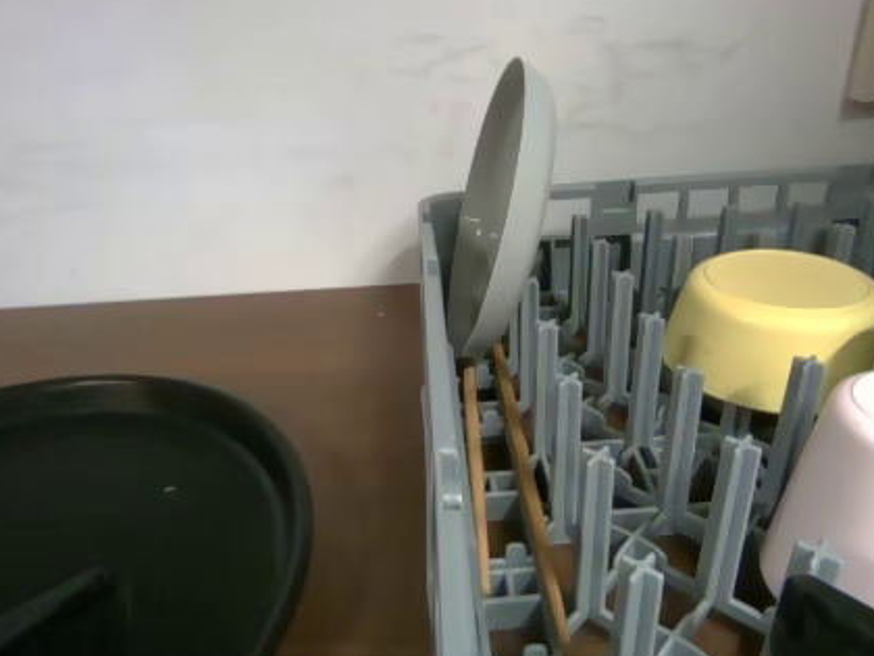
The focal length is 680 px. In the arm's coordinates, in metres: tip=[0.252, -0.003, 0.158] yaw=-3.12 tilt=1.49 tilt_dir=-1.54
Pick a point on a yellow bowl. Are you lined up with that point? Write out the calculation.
Yellow bowl: pixel (775, 305)
Going straight down, the gripper lands: below the picture
Gap right in the picture ≈ 0.152 m
Gap up in the picture ≈ 0.236 m
Picture right, in the arm's axes = (cos(yaw), sin(yaw)) = (cos(-3.12), sin(-3.12)) = (-1.000, -0.022)
Picture up, in the arm's axes = (-sin(yaw), cos(yaw)) = (0.022, -1.000)
Move = gap right · picture right + gap up · picture up = 0.152 · (-1.000, -0.022) + 0.236 · (0.022, -1.000) = (-0.147, -0.239) m
Goal = tip + move = (0.252, -0.003) + (-0.147, -0.239) = (0.105, -0.242) m
Distance to move = √((-0.147)² + (-0.239)²) = 0.281 m
Lined up (within 0.02 m)? 0.281 ≥ 0.02, so no
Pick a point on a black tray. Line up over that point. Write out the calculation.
Black tray: pixel (75, 509)
Going straight down, the gripper lands: below the picture
Gap right in the picture ≈ -0.222 m
Gap up in the picture ≈ 0.219 m
Picture right, in the arm's axes = (cos(yaw), sin(yaw)) = (cos(-3.12), sin(-3.12)) = (-1.000, -0.022)
Picture up, in the arm's axes = (-sin(yaw), cos(yaw)) = (0.022, -1.000)
Move = gap right · picture right + gap up · picture up = -0.222 · (-1.000, -0.022) + 0.219 · (0.022, -1.000) = (0.227, -0.214) m
Goal = tip + move = (0.252, -0.003) + (0.227, -0.214) = (0.479, -0.217) m
Distance to move = √(0.227² + (-0.214)²) = 0.312 m
Lined up to begin with (within 0.02 m)? 0.312 ≥ 0.02, so no
